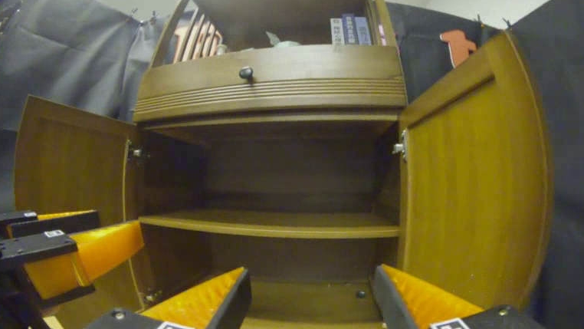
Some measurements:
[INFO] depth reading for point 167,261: 535 mm
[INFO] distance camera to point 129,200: 426 mm
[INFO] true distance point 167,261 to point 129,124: 393 mm
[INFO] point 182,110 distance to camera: 412 mm
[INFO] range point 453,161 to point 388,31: 376 mm
